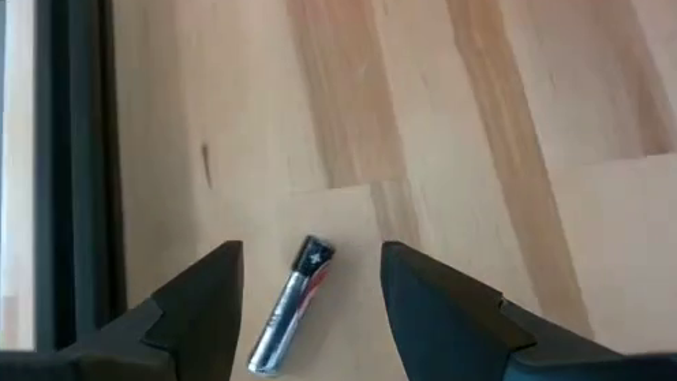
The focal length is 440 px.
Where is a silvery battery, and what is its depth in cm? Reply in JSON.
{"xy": [290, 309], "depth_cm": 13.2}
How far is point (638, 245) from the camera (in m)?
0.13
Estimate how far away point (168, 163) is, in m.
0.15
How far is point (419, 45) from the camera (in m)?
0.15
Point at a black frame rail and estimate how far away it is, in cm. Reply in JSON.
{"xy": [70, 142], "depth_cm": 14.6}
